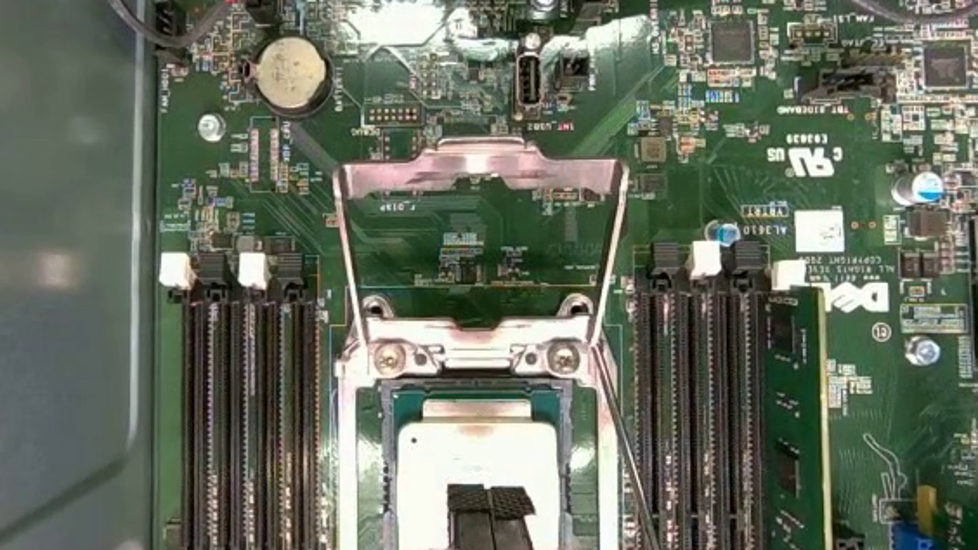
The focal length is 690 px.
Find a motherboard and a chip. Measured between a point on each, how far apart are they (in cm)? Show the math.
Motherboard: pixel (722, 188), depth ≈ 18.8 cm
Chip: pixel (945, 58), depth ≈ 18.6 cm
Gap across the image ≈ 7.1 cm
Depth gap = 18.8 - 18.6 = 0.2 cm
Straight-line distance = √(gap across the image² + depth gap²) = √(7.1² + 0.2²) = 7.1 cm
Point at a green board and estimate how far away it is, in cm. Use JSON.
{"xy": [696, 91], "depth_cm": 19.0}
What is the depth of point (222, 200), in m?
0.194
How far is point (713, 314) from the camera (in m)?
0.182
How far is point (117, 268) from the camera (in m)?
0.179
